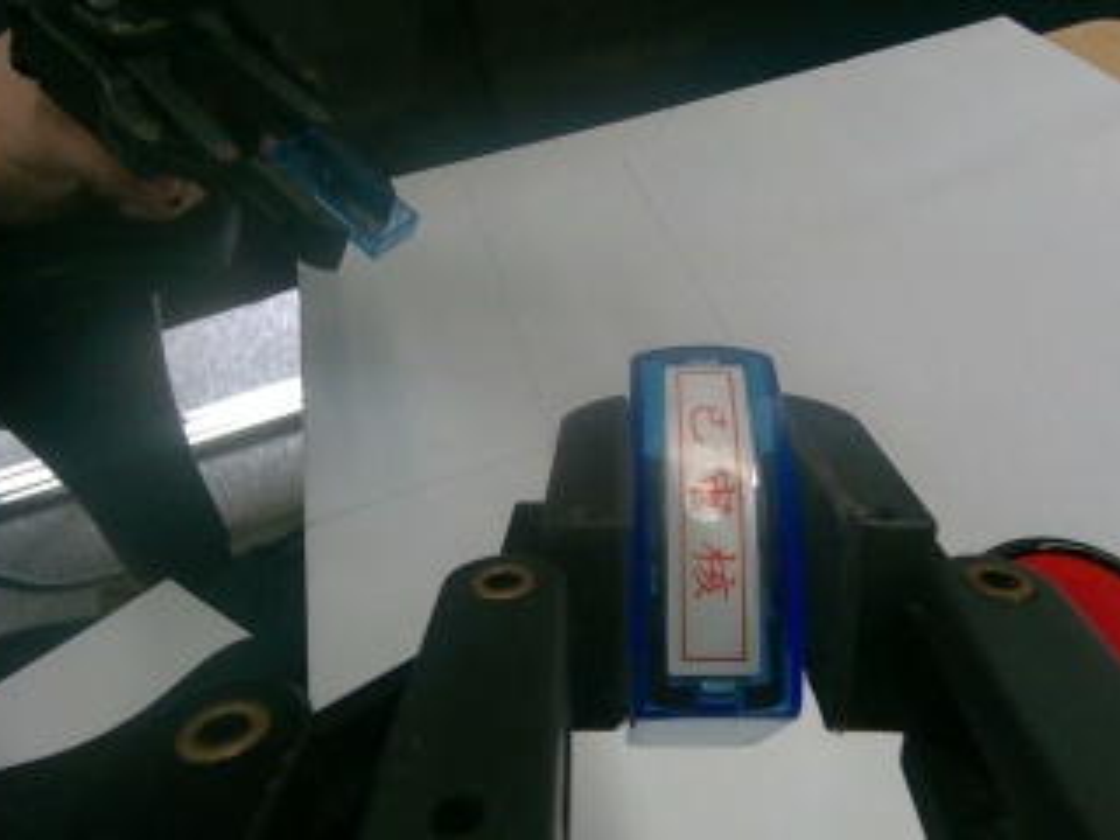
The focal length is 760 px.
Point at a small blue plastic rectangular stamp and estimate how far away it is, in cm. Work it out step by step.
Position in the image: (715, 572)
Opposite edges: (715, 348), (715, 743)
Span in pixels = 743 − 348 = 395 px
True span ≈ 4.9 cm
Distance = focal length × true span / span in pixels = 760 × 4.9 / 395 = 9.4 cm
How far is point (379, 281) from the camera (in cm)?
41.3
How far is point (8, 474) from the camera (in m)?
1.288
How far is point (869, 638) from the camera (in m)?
0.076
